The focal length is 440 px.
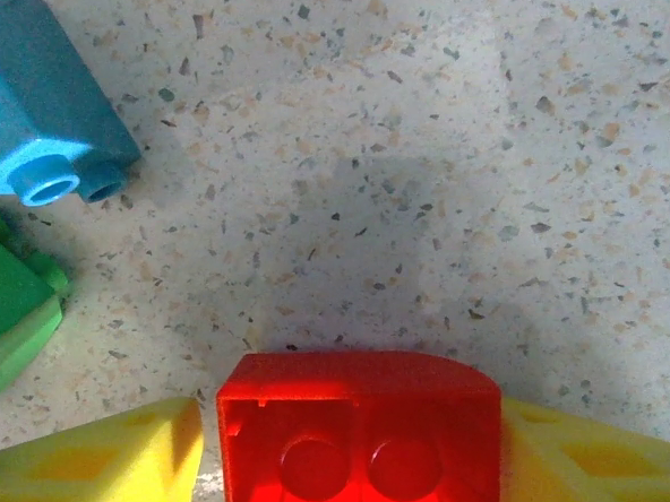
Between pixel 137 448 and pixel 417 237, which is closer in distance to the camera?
pixel 137 448

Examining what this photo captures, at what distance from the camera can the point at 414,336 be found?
0.096 metres

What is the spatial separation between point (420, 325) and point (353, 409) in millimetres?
29

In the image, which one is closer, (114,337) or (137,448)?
(137,448)

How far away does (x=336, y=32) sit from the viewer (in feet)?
0.293

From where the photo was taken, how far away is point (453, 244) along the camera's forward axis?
93 millimetres

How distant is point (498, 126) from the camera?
90 mm

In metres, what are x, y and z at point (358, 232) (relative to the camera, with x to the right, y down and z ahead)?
(0.005, -0.004, 0.094)

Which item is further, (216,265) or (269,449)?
(216,265)

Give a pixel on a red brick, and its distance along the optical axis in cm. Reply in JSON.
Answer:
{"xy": [361, 408], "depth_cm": 7.3}

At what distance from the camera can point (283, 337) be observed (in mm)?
98

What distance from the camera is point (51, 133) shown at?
2.66 inches

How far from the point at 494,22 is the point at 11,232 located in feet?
0.369

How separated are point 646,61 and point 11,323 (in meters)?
0.131

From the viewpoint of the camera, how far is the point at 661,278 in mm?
92

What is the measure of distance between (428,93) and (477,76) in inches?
0.40

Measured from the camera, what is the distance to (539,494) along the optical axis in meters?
0.065

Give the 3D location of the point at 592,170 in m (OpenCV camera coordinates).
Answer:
(0.052, -0.016, 0.090)
